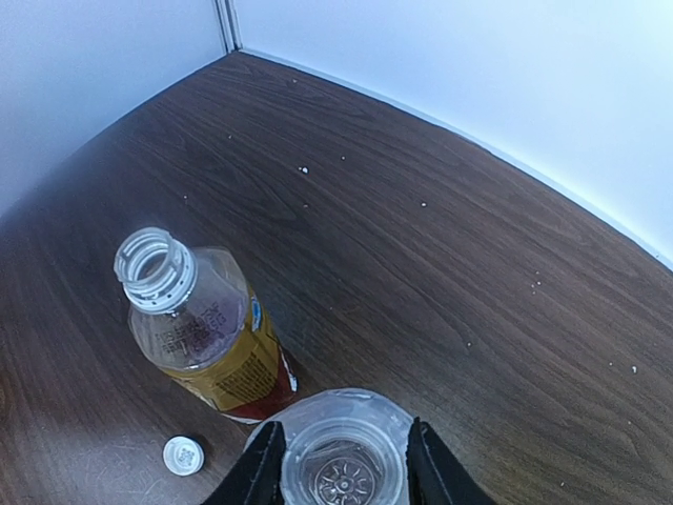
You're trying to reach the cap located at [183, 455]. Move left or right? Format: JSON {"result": "left"}
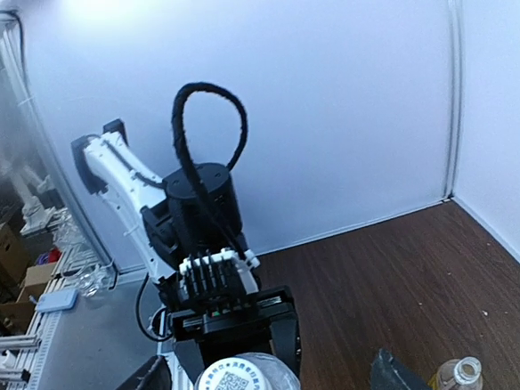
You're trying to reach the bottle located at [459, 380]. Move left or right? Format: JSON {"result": "right"}
